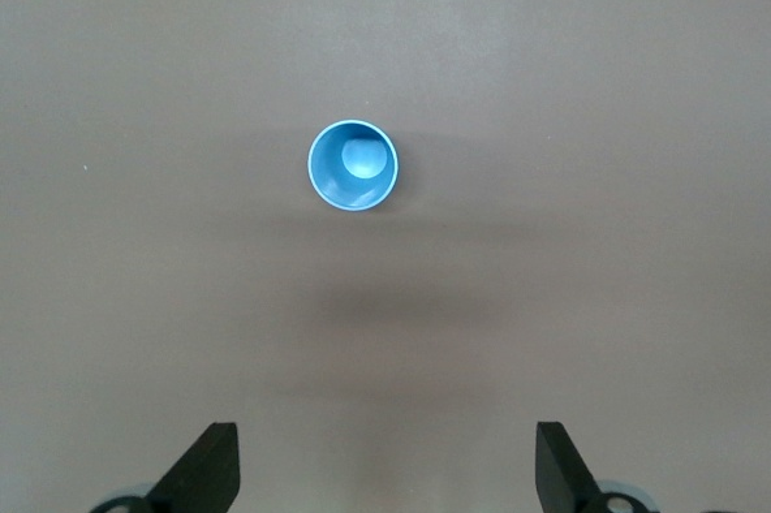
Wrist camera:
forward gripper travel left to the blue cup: 15.8 inches
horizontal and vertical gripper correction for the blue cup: 2.6 inches left and 4.4 inches up
